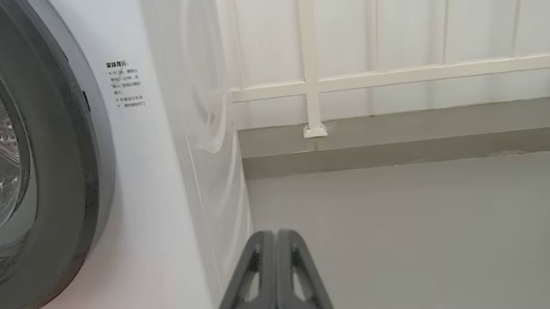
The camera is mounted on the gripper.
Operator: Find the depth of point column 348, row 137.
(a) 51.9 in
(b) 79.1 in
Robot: (a) 51.9 in
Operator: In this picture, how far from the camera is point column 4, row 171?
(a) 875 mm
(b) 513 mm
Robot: (b) 513 mm
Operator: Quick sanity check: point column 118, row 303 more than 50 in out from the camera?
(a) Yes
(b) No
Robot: (b) No
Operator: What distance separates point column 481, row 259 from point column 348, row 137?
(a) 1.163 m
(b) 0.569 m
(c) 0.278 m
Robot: (b) 0.569 m
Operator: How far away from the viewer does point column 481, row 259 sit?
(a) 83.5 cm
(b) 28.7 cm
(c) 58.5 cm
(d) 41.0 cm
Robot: (a) 83.5 cm
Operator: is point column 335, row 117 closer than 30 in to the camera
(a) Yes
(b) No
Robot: (b) No
